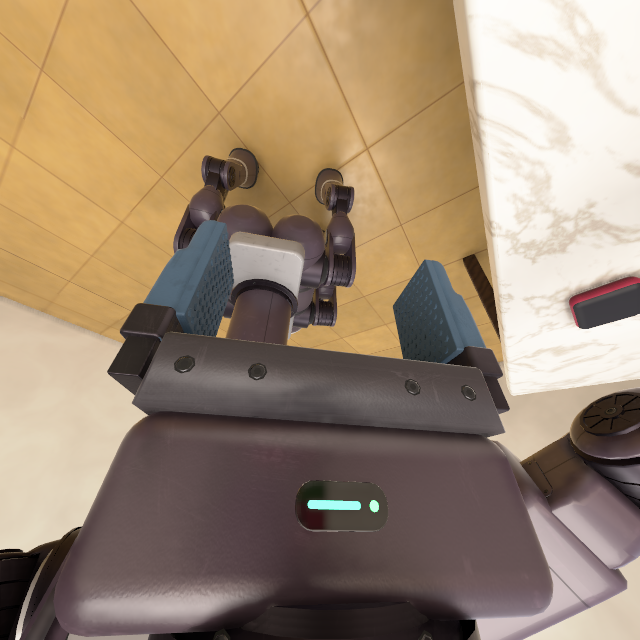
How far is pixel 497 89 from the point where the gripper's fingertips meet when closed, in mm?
300

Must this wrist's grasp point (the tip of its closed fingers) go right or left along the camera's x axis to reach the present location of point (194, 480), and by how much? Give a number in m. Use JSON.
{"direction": "left", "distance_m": 0.026}

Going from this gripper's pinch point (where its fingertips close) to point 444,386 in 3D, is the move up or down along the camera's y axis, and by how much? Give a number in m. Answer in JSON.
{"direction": "down", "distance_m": 0.046}

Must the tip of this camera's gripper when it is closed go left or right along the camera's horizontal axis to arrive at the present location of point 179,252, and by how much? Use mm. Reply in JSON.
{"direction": "left", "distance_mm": 55}

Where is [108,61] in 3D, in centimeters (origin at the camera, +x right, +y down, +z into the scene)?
(-64.9, -79.4, 74.1)

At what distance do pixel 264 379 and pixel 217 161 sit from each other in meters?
0.84

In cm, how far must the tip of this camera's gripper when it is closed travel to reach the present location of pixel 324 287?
77.6

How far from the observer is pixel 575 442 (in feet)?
0.80

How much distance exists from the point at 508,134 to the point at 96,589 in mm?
429

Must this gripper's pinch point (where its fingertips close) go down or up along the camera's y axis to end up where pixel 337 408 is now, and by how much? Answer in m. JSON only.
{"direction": "down", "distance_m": 0.048}

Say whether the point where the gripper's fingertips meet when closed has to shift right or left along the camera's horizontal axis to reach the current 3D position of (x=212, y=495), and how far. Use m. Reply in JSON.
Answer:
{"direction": "left", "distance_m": 0.022}

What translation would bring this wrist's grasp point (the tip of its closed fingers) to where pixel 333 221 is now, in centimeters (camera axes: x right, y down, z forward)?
(3.9, -27.0, 59.6)

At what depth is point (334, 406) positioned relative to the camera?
0.06 m

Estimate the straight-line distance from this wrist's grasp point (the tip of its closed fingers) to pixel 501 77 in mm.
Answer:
300

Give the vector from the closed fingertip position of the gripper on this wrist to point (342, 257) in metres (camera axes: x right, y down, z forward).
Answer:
(0.065, -0.159, 0.585)

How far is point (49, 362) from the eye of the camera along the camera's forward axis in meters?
1.78

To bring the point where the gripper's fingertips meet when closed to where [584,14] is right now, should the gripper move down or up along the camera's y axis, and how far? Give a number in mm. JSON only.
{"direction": "up", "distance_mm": 236}

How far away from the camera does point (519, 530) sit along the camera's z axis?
0.171 ft

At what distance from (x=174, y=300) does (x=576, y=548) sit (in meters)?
0.37

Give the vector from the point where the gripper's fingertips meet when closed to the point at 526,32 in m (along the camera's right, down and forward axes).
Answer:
(0.183, -0.231, 0.087)
